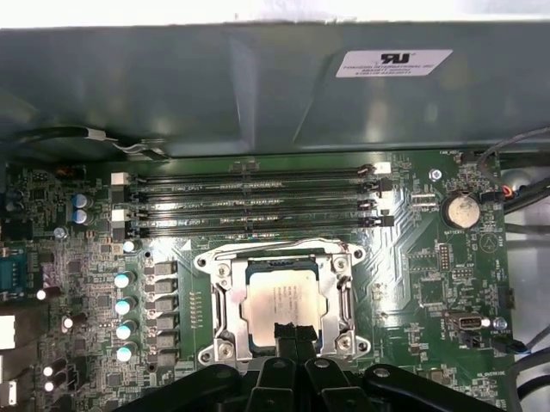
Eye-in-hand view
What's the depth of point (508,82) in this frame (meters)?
0.118
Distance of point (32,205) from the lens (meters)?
0.202
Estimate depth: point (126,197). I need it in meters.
0.190
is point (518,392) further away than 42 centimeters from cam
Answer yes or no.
no
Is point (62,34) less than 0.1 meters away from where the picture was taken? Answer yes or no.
yes
